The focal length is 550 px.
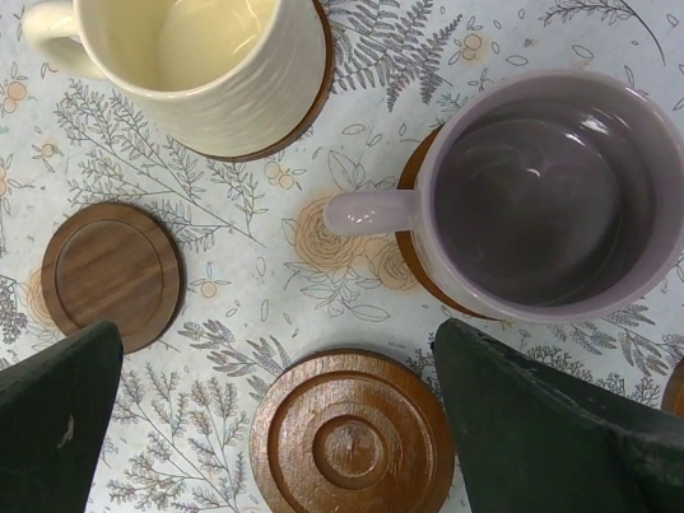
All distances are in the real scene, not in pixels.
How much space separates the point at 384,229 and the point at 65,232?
7.89 inches

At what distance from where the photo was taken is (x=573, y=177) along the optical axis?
0.277 m

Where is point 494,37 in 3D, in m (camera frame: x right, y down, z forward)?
(0.079, -0.114, 0.299)

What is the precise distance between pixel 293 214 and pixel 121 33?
126 millimetres

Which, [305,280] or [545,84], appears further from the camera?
[305,280]

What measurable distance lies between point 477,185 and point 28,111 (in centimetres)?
26.7

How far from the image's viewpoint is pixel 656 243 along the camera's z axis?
208 millimetres

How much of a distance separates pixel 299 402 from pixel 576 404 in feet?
0.737

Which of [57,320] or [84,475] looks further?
[57,320]

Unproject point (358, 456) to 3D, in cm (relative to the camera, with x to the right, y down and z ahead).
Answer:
(0.8, 10.9, 30.0)

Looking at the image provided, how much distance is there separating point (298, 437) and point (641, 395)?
0.177 m

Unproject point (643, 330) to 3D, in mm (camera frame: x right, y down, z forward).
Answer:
(151, 38, 295)

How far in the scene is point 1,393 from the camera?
86 mm

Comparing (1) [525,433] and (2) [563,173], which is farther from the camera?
(2) [563,173]

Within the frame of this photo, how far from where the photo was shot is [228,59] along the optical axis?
0.962 feet

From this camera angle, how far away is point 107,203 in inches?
12.20

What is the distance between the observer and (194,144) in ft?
0.903

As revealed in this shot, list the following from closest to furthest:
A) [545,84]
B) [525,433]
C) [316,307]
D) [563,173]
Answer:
[525,433], [545,84], [563,173], [316,307]

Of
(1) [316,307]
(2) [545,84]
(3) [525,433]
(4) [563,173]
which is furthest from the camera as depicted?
(1) [316,307]

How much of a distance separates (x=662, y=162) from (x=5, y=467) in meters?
0.218

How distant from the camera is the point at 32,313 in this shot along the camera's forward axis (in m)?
0.320

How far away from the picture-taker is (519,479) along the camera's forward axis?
10.1 centimetres

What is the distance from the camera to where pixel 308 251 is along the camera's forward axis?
0.307 meters
